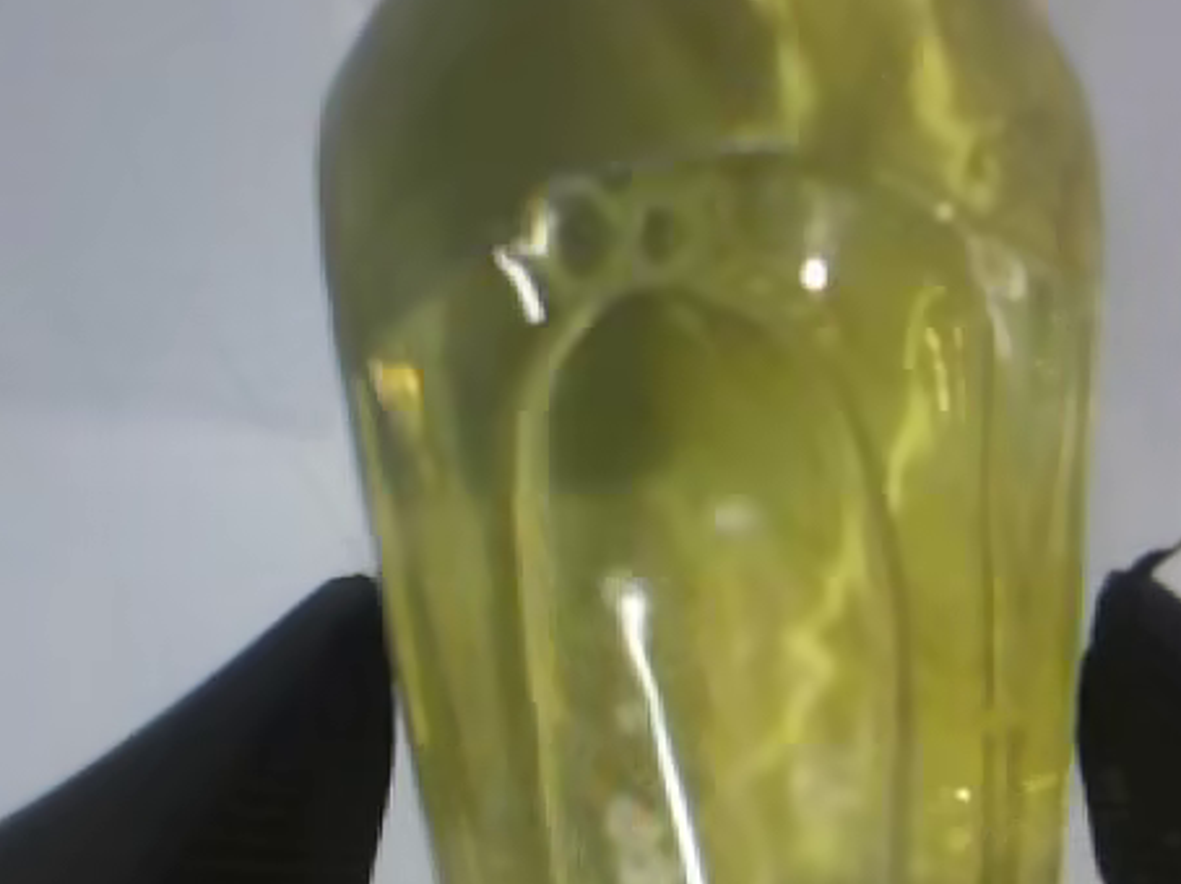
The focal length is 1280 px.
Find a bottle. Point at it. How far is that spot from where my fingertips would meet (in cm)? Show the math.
Where the fingertips would meet: at (740, 663), depth ~ 12.0 cm
Bottle: at (711, 172), depth ~ 13.0 cm
Forward = object depth - fingertip depth = 13.0 - 12.0 = 1.0 cm
Right of the fingertips ~ -0.3 cm
Down from the fingertips ~ -4.7 cm
Distance = sqrt(forward**2 + right**2 + down**2) = sqrt(1.0**2 + (-0.3)**2 + (-4.7)**2) = 4.8 cm
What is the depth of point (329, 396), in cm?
15.8
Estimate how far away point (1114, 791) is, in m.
0.111
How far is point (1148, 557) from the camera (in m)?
0.162
